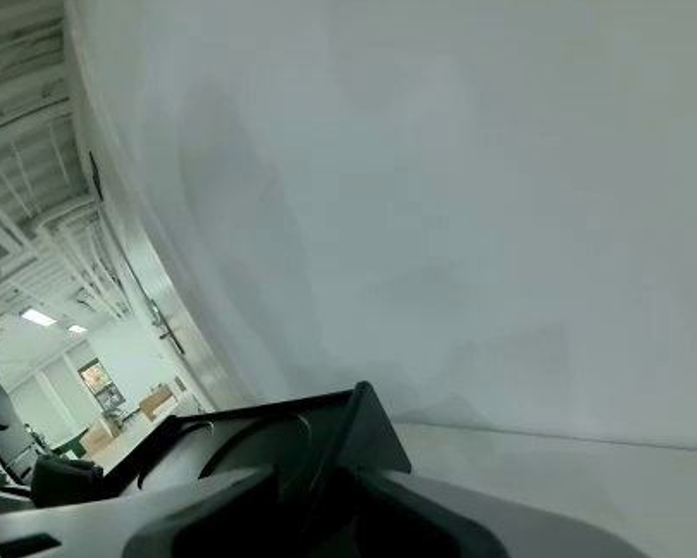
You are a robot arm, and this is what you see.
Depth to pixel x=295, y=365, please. roughly 35.1 cm
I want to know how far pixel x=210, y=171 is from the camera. roughly 27.4 cm
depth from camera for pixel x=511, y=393 roughly 16.6 cm
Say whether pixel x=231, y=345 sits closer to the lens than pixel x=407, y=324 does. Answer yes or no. no
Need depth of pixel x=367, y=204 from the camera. roughly 18.1 cm
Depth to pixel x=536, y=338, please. roughly 14.3 cm
